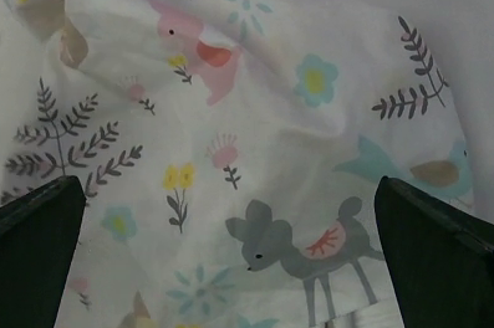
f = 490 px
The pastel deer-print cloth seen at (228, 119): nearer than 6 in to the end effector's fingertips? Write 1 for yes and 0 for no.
1

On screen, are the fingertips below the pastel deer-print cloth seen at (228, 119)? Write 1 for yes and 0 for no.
1

